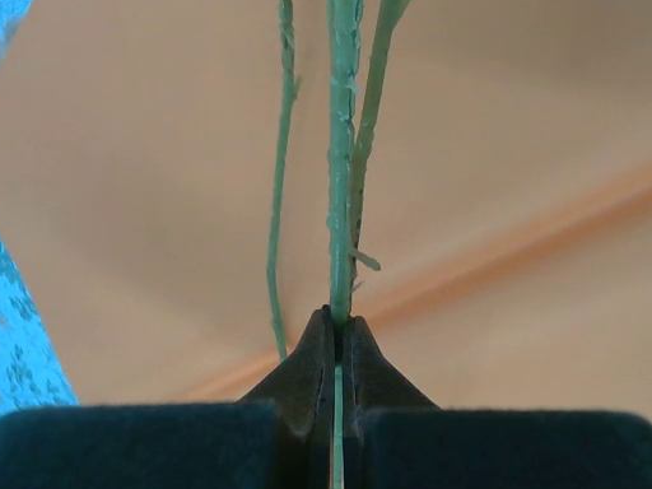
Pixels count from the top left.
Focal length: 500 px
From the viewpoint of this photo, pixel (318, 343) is eleven centimetres away.
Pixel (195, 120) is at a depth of twenty-nine centimetres.
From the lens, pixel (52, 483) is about three centimetres away.
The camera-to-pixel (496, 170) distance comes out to twenty-one centimetres.
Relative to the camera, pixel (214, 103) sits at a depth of twenty-eight centimetres.
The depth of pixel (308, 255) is twenty-seven centimetres.
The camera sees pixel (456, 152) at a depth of twenty-two centimetres.
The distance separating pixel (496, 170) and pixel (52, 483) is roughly twenty centimetres.
